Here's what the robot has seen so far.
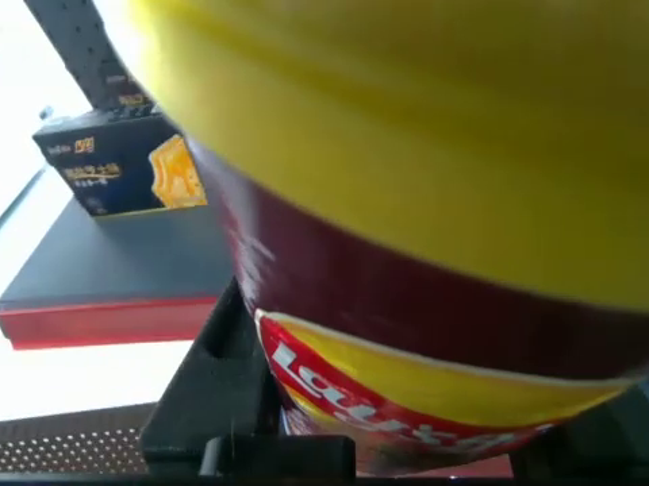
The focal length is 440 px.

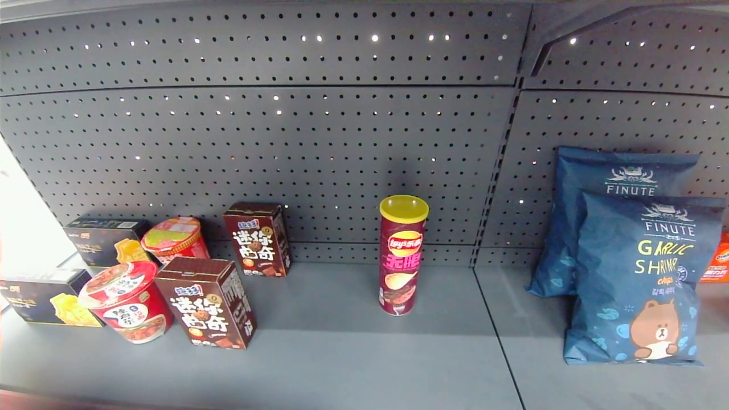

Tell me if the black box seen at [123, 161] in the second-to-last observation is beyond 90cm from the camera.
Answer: no
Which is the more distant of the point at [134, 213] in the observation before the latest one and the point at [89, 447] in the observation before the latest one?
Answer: The point at [134, 213] in the observation before the latest one is the farther one.
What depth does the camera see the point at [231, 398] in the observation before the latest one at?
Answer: Around 7.2cm.
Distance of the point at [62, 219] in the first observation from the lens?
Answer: It's 48.1cm away.
